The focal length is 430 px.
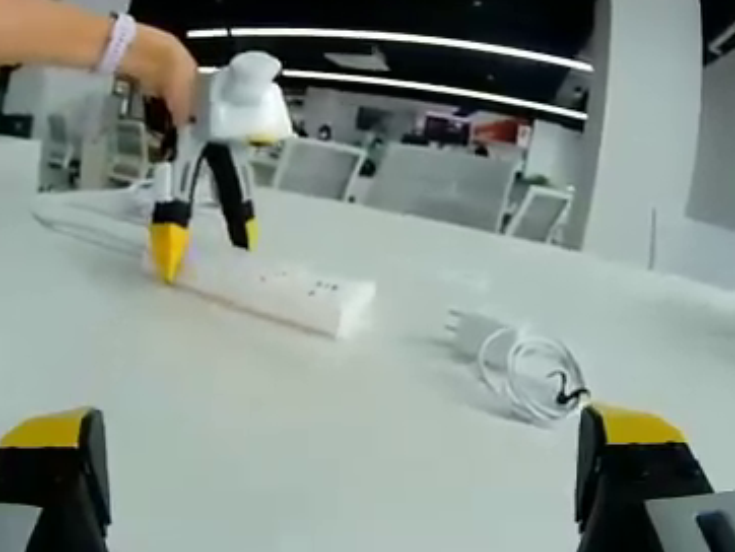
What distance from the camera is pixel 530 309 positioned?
1.533 ft

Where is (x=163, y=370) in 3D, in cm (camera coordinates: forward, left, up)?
(22.5, 11.6, -5.7)

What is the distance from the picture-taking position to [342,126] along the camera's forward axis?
16.635 ft

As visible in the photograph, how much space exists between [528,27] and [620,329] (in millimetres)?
4071

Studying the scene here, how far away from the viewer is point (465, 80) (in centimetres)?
449.5

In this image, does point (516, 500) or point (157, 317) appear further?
point (157, 317)

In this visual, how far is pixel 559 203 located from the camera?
1721 millimetres

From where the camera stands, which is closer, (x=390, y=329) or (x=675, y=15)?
(x=390, y=329)

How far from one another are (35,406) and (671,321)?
26.88 inches

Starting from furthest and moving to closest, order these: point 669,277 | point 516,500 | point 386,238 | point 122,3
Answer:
point 122,3 > point 669,277 > point 386,238 > point 516,500

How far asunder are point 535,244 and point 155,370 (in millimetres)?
943

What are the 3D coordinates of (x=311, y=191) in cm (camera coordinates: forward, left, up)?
(202.4, 26.7, 40.3)

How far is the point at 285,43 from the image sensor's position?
4839 millimetres

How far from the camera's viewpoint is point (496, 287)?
0.55 m

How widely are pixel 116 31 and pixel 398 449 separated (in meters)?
0.37

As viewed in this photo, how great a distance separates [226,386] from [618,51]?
9.412 ft

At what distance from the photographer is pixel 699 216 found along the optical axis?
266.0cm

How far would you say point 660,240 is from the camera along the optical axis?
1.07m

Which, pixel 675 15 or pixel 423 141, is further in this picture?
pixel 423 141

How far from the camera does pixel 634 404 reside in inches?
10.54

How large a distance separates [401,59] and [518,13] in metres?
1.75

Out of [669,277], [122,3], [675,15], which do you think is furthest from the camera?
[122,3]

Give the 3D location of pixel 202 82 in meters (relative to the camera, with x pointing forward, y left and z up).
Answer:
(0.324, 0.143, 0.166)
